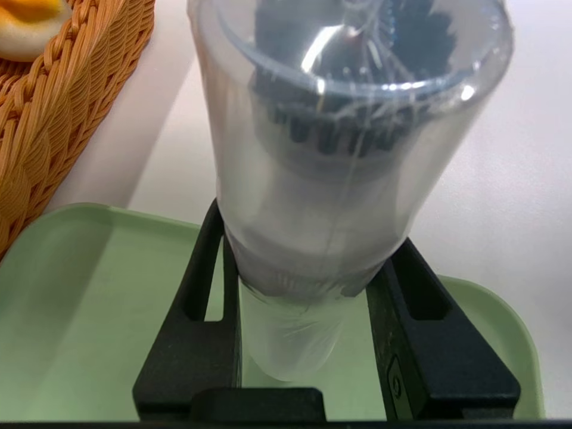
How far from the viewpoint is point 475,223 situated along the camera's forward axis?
0.23 metres

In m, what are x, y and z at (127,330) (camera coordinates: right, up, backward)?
(-0.080, -0.059, -0.189)

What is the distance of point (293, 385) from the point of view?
7.09 inches

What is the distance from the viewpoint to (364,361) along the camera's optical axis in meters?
0.19

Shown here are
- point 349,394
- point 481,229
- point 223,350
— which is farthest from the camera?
point 481,229

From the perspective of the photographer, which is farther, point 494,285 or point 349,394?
point 494,285

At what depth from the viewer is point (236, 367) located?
0.243 feet

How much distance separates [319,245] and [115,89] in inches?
9.46

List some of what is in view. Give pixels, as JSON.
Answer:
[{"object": "bottle", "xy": [346, 178]}]

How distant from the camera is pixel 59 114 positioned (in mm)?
185

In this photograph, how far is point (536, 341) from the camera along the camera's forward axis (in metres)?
0.20

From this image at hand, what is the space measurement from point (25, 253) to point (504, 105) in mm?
326

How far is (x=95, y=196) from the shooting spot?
8.97 inches

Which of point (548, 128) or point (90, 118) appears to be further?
point (548, 128)

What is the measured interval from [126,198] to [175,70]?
0.12m

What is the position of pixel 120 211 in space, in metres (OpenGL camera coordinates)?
(-0.095, 0.002, -0.215)

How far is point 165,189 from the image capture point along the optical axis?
9.21 inches

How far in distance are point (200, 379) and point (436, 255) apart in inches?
7.26
